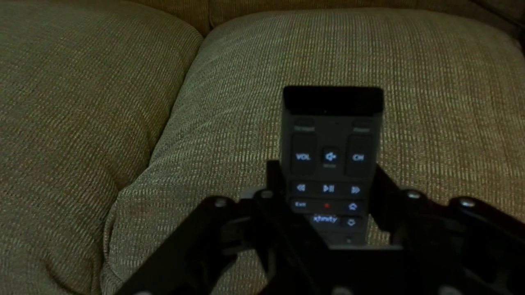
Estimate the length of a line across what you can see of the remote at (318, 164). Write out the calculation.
Physical size ≈ 4.5 cm
Endpoints: (280, 162), (375, 167)
Size in pixels = √((375 − 280)² + (167 − 162)²) = 95 px
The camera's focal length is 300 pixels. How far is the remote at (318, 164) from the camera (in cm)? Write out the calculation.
Depth = focal length × physical size ÷ size in pixels = 300 × 4.5 ÷ 95 = 14.2 cm
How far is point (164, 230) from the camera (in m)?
0.274
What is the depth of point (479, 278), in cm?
11.0
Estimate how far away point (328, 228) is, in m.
0.153
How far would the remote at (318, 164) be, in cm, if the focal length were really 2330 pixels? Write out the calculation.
Depth = focal length × physical size ÷ size in pixels = 2330 × 4.5 ÷ 95 = 110.4 cm
